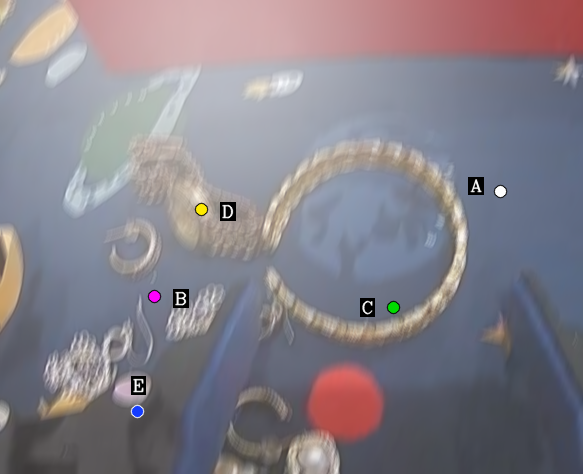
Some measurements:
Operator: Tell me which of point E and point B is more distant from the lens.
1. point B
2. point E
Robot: 1.
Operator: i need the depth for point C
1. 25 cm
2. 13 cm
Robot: 2.
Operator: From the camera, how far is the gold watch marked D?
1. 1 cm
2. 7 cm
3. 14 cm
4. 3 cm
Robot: 3.
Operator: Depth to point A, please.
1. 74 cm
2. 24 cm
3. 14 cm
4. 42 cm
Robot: 3.
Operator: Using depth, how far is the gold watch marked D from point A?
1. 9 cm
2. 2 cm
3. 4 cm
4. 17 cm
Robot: 1.
